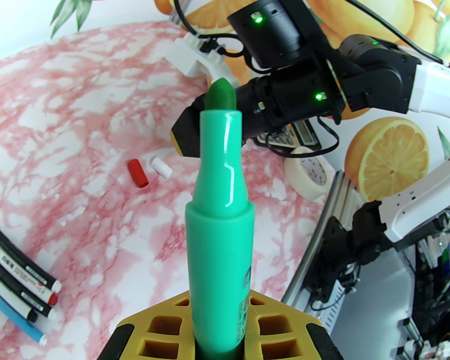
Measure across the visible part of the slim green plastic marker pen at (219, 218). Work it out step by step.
Actual span ≈ 1.4 cm
Edge pixels: (185, 218), (254, 218)
Span in pixels = 254 - 185 = 69 px
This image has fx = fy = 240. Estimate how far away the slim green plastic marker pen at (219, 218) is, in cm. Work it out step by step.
Depth = focal length * actual span / span in pixels = 240 * 1.4 / 69 = 4.9 cm
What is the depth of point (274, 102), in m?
0.207
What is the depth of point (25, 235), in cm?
19.5
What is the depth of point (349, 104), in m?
0.169
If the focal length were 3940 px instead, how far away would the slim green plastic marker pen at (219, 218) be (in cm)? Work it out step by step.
Depth = focal length * actual span / span in pixels = 3940 * 1.4 / 69 = 79.9 cm
